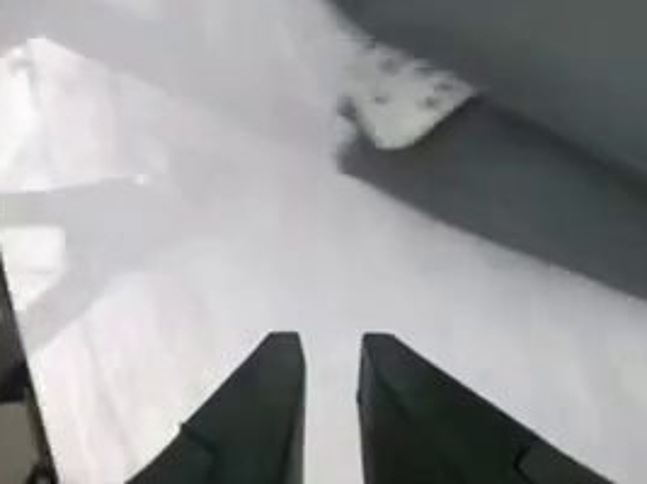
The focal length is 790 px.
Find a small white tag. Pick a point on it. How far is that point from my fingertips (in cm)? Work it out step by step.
Where the fingertips would meet: at (338, 361), depth ≈ 10.9 cm
Small white tag: at (398, 95), depth ≈ 25.1 cm
Ahead = object depth - fingertip depth = 25.1 - 10.9 = 14.2 cm
Right of the fingertips ≈ 3.3 cm
Down from the fingertips ≈ -6.1 cm
Distance = sqrt(ahead^2 + right^2 + down^2) = sqrt(14.2^2 + 3.3^2 + (-6.1)^2) = 15.8 cm
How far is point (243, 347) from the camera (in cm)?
27.7
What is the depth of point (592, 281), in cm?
20.8
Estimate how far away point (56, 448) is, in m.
0.33
